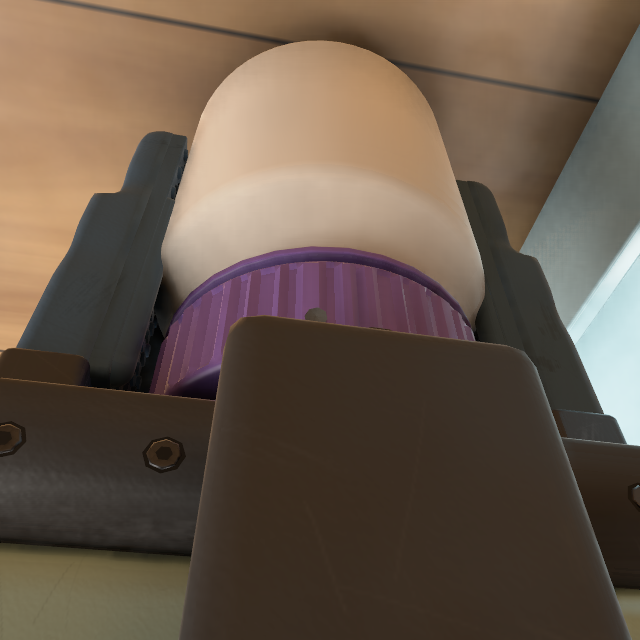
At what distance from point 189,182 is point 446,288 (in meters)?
0.05

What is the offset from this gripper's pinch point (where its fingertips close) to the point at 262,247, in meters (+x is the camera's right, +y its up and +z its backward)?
(-0.008, -0.019, 0.059)

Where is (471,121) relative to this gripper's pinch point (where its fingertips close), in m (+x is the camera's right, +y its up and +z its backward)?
(0.045, 0.027, -0.015)

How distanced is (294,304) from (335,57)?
77 millimetres

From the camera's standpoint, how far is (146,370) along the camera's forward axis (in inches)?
4.62

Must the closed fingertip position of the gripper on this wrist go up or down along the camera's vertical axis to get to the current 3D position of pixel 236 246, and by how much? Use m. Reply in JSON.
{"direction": "down", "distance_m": 0.018}

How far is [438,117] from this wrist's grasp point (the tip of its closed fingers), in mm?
47

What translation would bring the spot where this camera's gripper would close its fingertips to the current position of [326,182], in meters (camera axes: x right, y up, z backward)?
(0.002, -0.008, 0.058)

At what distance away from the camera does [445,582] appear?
41mm

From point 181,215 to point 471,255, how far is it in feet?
0.18

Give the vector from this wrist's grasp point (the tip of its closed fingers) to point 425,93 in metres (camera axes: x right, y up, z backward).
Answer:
(0.031, 0.033, -0.009)

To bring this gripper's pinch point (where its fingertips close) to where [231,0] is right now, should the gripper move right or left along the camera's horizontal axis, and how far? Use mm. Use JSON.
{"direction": "left", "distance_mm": 21}

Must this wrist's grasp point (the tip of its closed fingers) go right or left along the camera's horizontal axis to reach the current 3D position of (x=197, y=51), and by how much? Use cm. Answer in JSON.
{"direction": "left", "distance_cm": 3.1}

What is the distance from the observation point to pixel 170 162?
131mm

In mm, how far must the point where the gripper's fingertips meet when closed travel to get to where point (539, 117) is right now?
72

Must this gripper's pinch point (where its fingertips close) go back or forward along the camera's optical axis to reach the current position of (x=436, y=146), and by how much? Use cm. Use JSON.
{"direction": "back", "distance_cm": 2.9}

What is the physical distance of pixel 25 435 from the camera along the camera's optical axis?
67mm

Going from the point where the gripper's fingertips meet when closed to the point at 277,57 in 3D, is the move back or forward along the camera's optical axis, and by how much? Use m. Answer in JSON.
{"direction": "back", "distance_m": 0.019}

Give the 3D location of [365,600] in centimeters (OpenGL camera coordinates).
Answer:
(0.3, -1.9, -3.9)

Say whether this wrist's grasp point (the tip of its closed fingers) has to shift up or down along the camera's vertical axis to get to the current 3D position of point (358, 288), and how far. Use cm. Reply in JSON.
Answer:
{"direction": "down", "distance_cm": 2.6}
